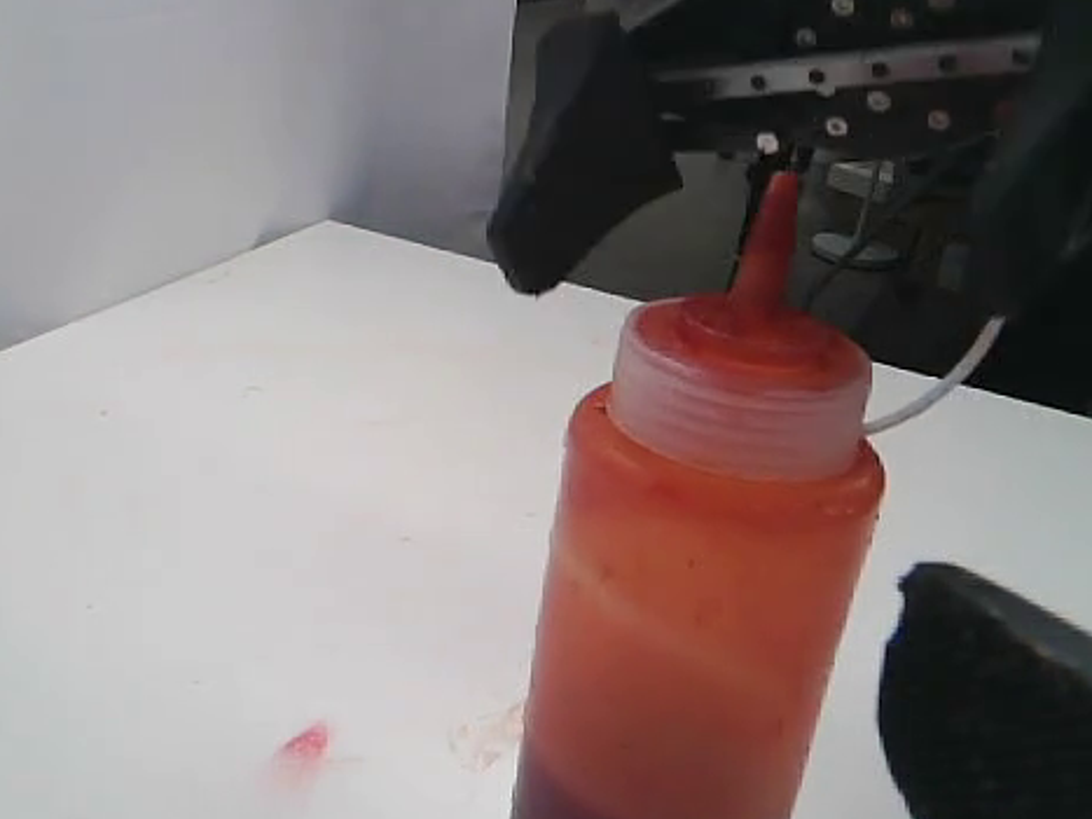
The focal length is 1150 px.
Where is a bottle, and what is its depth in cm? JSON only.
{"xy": [693, 675], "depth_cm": 25.8}
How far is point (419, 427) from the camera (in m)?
0.59
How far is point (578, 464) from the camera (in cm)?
26.3
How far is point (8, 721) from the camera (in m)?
0.38
